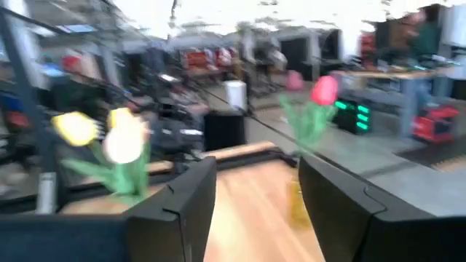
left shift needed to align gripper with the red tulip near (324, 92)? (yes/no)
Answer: No
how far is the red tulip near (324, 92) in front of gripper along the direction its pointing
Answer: Projected onto the approach axis, the distance from the fingertips to the red tulip near (324, 92) comes to 0.276m.
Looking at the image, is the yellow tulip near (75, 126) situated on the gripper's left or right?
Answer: The yellow tulip near (75, 126) is positioned to the gripper's left.
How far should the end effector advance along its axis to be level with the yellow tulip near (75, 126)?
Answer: Depth-wise, along the approach, the yellow tulip near (75, 126) lies in front of the fingers by 0.196m.
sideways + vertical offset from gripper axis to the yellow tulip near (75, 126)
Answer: To line the gripper up with the yellow tulip near (75, 126) in its own frame, it should move 0.220m left and 0.051m down.
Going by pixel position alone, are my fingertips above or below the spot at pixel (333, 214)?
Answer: The fingertips appear above the spot at pixel (333, 214) in the camera image.
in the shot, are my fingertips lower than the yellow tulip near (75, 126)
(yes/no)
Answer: Yes.
